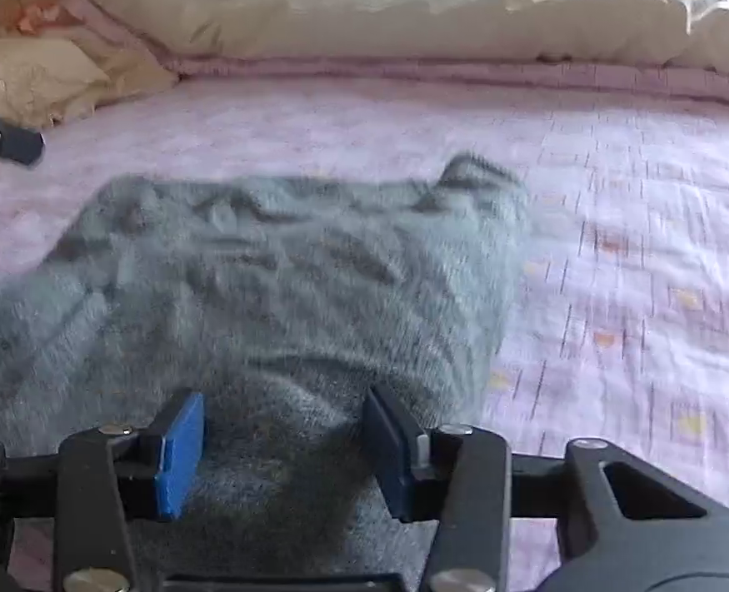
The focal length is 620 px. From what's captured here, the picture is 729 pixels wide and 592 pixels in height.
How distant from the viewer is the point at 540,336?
245 mm

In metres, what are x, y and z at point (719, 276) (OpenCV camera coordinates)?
(0.177, -0.007, 0.273)

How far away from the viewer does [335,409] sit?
135 millimetres

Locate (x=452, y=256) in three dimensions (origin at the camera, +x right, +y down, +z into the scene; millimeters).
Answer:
(27, -12, 188)

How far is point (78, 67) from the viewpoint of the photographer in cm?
70.7

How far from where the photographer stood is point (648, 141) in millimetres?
452

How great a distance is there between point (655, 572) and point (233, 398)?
0.10 metres

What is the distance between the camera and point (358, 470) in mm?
127

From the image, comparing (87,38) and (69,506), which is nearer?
(69,506)

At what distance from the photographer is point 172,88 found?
2.433 ft

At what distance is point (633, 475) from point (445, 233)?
0.410ft

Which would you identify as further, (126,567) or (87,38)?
(87,38)

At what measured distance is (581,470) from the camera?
0.278 ft

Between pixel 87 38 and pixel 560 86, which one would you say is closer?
pixel 560 86

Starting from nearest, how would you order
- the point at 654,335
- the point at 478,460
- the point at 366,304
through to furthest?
the point at 478,460 < the point at 366,304 < the point at 654,335

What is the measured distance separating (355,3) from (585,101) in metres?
0.30

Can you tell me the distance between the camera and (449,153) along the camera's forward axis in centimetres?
44.9

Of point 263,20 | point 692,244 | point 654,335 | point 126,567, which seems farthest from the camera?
point 263,20

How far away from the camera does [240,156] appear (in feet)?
1.52

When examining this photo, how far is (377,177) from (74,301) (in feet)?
0.88

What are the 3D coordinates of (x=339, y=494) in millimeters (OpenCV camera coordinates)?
(-4, 41, 124)

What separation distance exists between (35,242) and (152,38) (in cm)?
53.9

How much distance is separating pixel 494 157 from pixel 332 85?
0.960 ft
